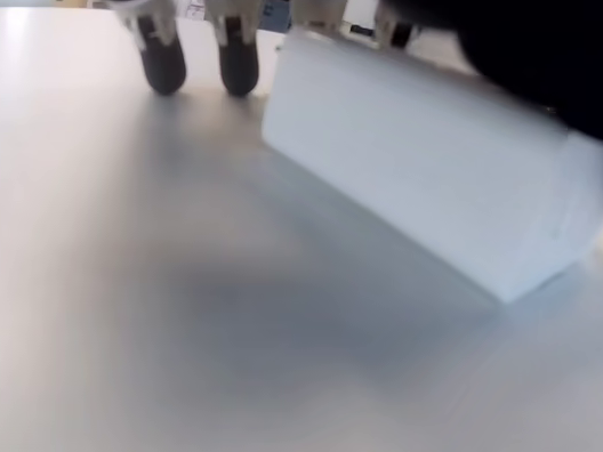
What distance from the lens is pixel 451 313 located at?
62 mm

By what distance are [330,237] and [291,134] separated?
0.030m

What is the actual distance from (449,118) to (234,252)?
1.42 inches

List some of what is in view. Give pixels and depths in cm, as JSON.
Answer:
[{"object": "charger", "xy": [431, 187], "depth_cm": 7.3}]

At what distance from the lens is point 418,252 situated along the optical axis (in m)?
0.076

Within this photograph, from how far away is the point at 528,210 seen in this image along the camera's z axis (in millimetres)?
61

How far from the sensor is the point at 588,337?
64 mm

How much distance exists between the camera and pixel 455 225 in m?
0.070

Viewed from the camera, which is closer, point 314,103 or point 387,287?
point 387,287

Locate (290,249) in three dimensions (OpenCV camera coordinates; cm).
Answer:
(-0.2, 0.3, 6.7)

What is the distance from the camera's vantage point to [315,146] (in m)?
0.091

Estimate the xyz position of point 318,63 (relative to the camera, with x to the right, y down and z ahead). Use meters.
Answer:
(0.003, -0.030, 0.085)

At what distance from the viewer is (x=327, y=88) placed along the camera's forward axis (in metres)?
0.085

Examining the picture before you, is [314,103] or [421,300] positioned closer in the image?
[421,300]

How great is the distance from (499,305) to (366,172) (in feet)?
0.106

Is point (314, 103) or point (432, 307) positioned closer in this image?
point (432, 307)

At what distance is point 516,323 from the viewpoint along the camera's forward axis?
6.4 centimetres
